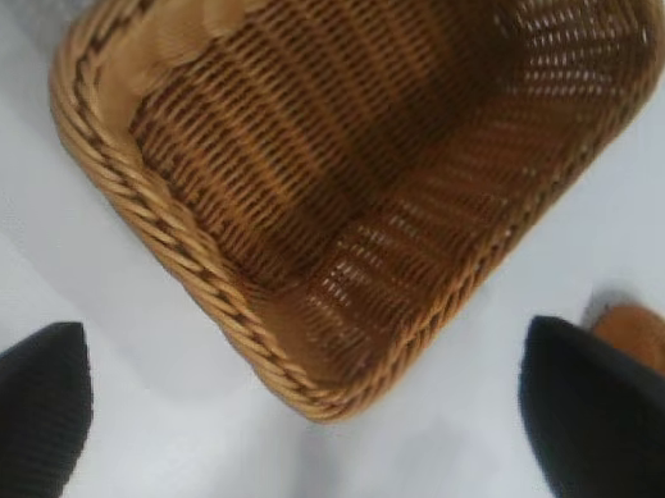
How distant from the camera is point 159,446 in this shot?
337 mm

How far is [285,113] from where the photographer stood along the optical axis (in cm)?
32.7

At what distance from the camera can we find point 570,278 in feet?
1.55

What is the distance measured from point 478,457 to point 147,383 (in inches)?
9.42

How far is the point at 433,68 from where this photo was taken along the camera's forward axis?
0.36m

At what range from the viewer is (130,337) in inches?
12.65

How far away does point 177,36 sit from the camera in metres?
0.26

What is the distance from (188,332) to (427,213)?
136 millimetres

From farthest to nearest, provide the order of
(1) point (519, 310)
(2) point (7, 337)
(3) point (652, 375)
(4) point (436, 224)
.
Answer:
(1) point (519, 310)
(4) point (436, 224)
(2) point (7, 337)
(3) point (652, 375)

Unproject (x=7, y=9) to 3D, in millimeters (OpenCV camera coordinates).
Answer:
(-139, -103, 279)

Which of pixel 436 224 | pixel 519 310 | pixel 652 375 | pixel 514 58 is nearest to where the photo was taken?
pixel 652 375

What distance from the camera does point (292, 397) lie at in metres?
0.26

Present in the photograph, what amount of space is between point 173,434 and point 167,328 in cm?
5.6

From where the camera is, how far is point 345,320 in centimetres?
31.8

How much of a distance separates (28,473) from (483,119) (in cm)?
32.4

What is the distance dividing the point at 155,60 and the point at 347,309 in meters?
0.14

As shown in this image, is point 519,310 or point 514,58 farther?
point 519,310

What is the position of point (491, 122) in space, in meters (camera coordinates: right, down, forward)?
(0.088, -0.071, 0.371)

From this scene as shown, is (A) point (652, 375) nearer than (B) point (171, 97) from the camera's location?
Yes

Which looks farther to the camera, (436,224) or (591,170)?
(591,170)

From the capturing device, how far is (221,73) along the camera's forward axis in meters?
0.31

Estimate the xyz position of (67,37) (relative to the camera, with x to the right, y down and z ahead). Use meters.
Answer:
(-0.083, -0.067, 0.205)

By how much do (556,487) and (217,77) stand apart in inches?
9.68
